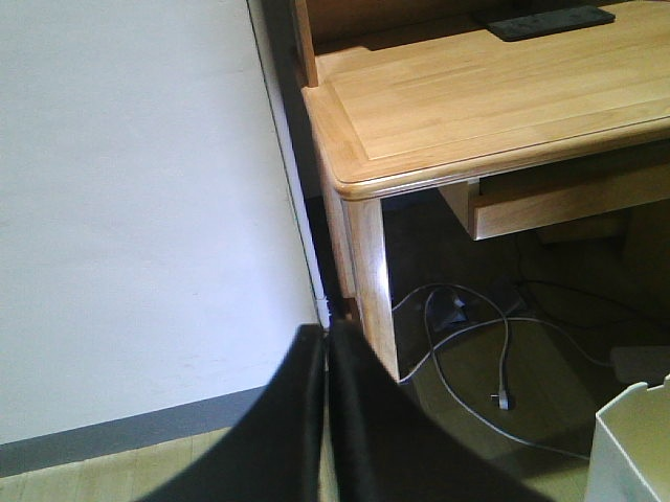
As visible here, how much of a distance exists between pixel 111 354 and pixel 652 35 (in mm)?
1053

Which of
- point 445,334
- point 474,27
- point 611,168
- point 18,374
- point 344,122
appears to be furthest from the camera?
point 445,334

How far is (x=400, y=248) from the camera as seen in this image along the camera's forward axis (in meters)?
1.628

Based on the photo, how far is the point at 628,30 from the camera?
75.5cm

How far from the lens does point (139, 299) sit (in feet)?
3.113

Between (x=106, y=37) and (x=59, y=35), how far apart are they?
0.189 ft

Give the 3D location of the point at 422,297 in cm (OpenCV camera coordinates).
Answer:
(27.7, 19.1, 144.7)

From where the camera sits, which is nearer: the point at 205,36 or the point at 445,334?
the point at 205,36

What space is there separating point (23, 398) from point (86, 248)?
0.423 meters

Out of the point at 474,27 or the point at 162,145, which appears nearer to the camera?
the point at 162,145

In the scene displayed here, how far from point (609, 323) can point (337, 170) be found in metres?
1.039

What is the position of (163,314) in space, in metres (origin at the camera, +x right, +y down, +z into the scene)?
(-0.300, 0.160, 0.977)

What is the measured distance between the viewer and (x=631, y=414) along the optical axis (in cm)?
61.0

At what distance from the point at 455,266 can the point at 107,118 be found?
3.527ft

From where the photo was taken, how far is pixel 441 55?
2.608 ft

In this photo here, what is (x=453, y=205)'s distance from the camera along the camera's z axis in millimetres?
614

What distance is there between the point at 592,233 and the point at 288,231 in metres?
1.035

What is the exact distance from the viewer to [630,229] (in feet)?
4.620

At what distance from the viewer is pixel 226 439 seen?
0.073 metres

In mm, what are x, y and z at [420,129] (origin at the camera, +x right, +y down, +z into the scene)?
(114, -118, 609)

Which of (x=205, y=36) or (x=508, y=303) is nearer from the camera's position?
(x=205, y=36)

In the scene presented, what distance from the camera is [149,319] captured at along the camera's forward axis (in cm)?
97.9

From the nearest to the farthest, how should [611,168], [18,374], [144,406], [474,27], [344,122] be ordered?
[611,168] < [344,122] < [474,27] < [18,374] < [144,406]
